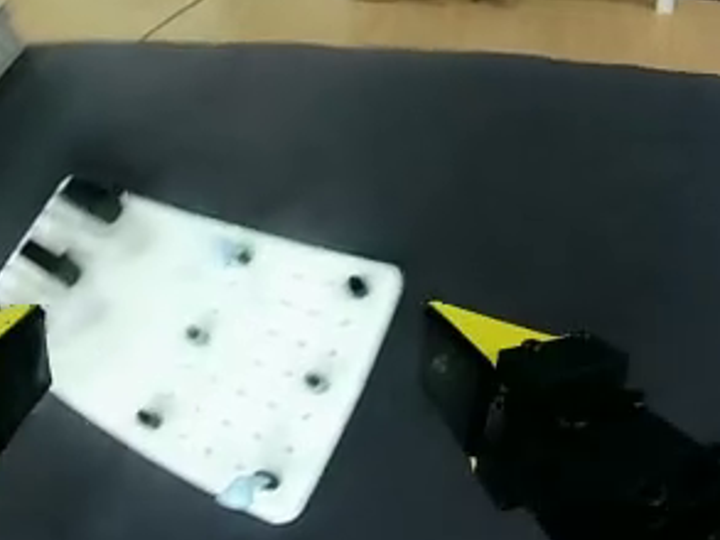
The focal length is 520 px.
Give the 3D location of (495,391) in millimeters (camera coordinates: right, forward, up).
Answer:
(23, 85, -21)

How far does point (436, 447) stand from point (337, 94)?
0.27 meters

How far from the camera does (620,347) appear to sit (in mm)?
264

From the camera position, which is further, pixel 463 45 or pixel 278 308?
pixel 463 45

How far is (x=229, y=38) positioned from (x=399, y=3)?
62.1 centimetres

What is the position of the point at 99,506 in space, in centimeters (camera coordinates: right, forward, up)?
(-14.5, 26.9, -15.7)

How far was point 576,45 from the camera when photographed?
1.34 m

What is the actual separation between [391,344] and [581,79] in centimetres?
23.5

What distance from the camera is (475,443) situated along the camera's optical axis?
90 millimetres

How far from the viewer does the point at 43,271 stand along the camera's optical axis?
333 millimetres

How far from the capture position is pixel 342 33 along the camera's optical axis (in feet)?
5.13

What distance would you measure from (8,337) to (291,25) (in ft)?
5.84

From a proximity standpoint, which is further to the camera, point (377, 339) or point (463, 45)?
point (463, 45)

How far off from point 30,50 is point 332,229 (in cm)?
51.8

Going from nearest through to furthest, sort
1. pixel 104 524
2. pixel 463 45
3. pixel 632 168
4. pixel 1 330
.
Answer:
pixel 1 330, pixel 104 524, pixel 632 168, pixel 463 45

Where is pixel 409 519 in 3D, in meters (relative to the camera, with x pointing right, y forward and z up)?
(0.031, 0.247, -0.131)

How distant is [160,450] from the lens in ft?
0.91

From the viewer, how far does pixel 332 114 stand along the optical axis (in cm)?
37.8

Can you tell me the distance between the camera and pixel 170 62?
45.0 centimetres

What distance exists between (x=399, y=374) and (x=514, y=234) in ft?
0.35

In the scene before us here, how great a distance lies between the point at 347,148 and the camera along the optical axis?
36.0cm

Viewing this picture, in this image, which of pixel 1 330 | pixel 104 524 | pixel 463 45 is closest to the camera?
pixel 1 330

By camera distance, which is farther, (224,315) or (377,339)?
(224,315)
